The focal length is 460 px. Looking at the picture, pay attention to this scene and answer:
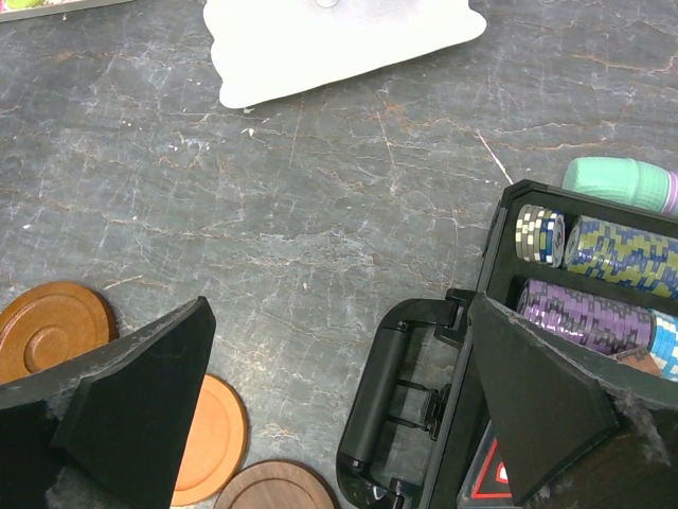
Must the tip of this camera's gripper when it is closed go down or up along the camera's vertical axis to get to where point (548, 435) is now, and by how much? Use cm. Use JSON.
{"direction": "down", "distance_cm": 2.0}

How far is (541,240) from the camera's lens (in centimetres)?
28.5

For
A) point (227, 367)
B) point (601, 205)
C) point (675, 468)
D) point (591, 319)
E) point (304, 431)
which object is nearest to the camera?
point (675, 468)

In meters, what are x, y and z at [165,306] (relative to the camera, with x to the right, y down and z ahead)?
(-0.140, 0.042, 0.370)

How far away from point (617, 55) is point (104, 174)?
476 mm

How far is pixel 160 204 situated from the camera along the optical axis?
0.407m

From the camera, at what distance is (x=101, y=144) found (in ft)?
1.442

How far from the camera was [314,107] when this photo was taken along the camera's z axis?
42.1 cm

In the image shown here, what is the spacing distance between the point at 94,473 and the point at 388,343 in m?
0.249

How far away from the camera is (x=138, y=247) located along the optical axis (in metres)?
0.394

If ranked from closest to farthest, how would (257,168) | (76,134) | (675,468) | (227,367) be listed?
(675,468) < (227,367) < (257,168) < (76,134)

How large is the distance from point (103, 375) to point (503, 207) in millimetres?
276

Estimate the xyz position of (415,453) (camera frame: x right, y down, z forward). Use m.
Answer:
(0.052, 0.134, 0.307)

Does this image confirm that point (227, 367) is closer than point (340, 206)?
Yes

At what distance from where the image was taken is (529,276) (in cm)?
28.8

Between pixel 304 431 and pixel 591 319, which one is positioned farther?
pixel 304 431

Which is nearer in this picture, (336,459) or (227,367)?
(336,459)

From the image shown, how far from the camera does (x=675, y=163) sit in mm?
357

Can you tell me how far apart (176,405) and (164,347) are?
18 mm

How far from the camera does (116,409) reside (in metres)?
0.086

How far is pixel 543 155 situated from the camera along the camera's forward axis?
374mm

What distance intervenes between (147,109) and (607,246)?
1.354 ft

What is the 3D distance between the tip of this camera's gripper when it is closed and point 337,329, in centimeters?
20.0

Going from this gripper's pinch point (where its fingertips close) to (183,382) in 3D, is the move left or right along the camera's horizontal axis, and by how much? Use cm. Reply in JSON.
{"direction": "left", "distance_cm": 4.2}

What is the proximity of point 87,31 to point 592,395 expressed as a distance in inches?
23.26

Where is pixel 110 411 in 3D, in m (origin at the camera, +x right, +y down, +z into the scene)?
(-0.042, 0.029, 0.085)

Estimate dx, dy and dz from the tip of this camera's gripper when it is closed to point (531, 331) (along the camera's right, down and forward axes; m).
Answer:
(0.045, 0.001, -0.041)
